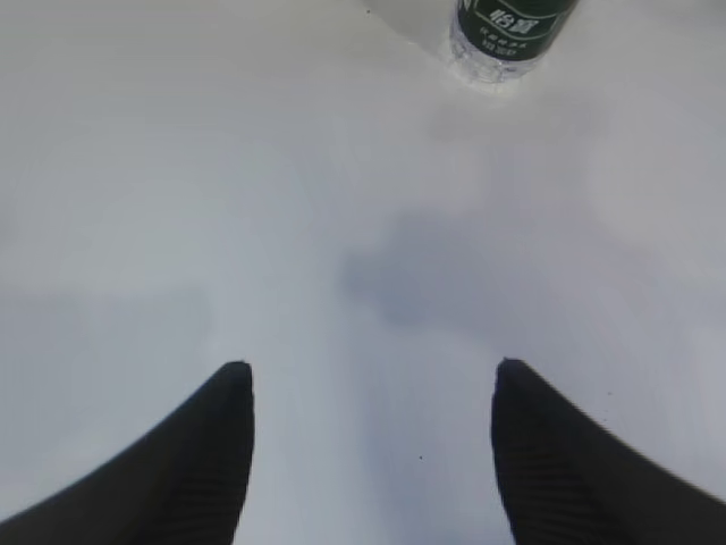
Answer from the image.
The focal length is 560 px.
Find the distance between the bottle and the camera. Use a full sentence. The camera is separated from the bottle by 29 cm.
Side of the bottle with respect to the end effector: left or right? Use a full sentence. To grasp the bottle, the jaws have to slide right.
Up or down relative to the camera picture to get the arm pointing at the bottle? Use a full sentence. The gripper, to aim squarely at the bottle, must move in the image up.
